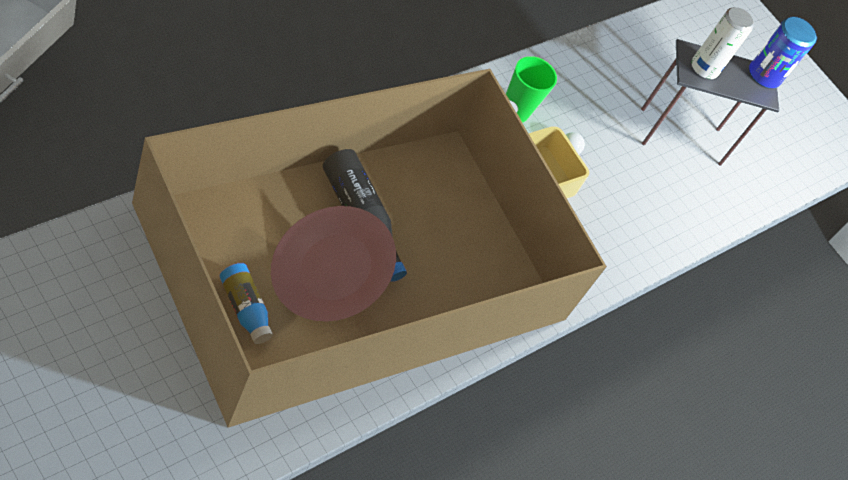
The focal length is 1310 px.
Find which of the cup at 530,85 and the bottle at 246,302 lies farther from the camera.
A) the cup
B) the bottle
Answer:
A) the cup
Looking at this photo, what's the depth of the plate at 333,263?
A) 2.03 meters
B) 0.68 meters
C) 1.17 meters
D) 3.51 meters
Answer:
A) 2.03 meters
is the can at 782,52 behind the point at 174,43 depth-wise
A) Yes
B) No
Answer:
B) No
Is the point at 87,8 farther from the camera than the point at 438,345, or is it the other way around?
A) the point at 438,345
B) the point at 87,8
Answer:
B) the point at 87,8
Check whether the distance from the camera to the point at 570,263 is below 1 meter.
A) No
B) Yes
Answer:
A) No
